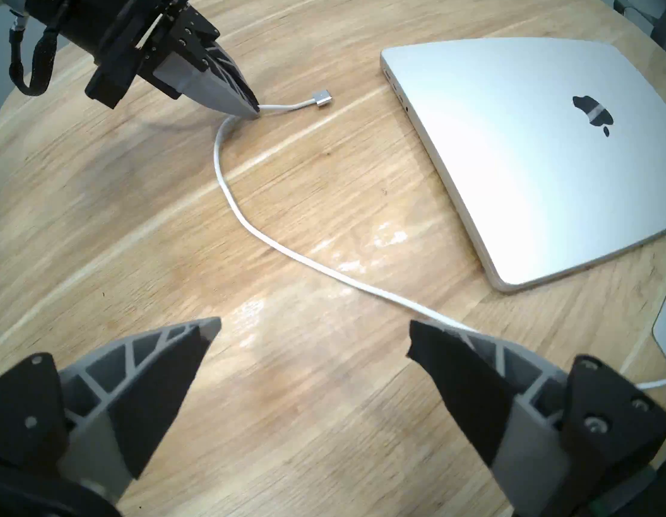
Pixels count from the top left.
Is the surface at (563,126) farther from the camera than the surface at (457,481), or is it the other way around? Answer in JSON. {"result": "surface at (563,126)"}
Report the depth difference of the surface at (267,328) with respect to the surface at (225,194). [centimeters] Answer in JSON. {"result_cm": -3.7}
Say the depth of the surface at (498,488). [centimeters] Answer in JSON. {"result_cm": 12.7}
